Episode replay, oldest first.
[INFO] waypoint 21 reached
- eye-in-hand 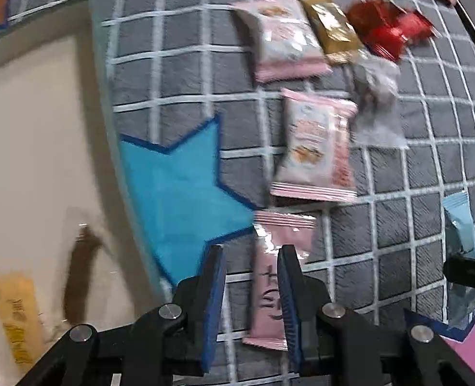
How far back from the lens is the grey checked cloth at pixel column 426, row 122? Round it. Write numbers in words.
twenty-two centimetres
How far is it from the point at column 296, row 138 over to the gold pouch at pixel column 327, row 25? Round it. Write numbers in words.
eleven centimetres
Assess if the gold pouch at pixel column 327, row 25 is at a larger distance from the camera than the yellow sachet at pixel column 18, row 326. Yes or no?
yes
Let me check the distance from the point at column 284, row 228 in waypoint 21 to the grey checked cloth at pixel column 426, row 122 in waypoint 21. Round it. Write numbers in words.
seventeen centimetres
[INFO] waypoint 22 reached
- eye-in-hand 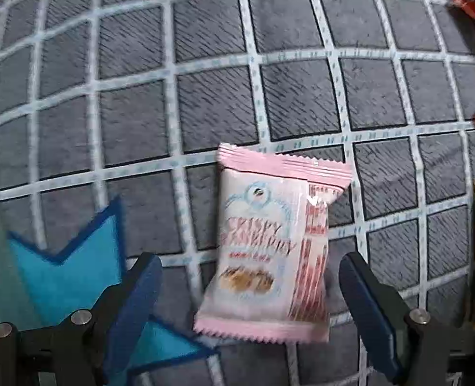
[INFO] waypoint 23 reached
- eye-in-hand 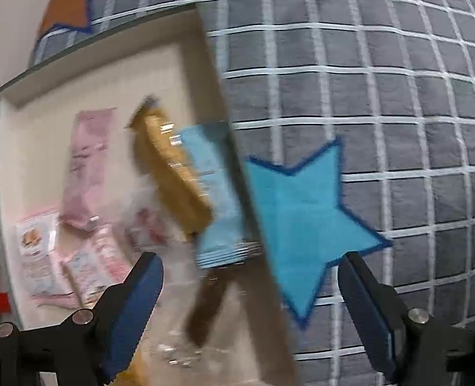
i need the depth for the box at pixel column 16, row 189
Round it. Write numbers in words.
twenty-one centimetres
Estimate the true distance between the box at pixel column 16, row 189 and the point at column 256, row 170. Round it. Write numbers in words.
twenty-one centimetres
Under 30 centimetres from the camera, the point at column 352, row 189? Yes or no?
yes
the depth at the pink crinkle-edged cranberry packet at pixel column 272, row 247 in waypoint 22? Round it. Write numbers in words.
eleven centimetres
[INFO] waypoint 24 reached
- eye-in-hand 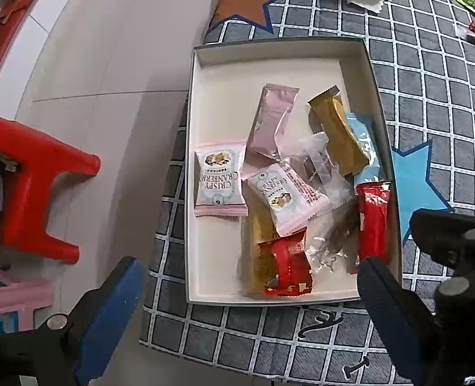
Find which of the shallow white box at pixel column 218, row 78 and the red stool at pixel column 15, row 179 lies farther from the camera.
the red stool
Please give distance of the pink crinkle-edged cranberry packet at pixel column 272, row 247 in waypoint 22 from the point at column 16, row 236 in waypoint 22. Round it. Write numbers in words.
thirteen centimetres
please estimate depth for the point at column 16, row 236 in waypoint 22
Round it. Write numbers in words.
twelve centimetres
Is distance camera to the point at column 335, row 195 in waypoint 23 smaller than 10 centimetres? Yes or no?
no
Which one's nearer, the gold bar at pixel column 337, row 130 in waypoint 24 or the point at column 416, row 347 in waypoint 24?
the point at column 416, row 347 in waypoint 24
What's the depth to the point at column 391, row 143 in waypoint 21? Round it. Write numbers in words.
twenty-one centimetres
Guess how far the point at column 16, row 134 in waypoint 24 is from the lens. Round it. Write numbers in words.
sixty-two centimetres
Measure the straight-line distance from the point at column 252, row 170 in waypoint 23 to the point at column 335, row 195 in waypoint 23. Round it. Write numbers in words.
six centimetres
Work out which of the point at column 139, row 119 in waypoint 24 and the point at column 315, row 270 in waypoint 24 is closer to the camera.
the point at column 315, row 270 in waypoint 24
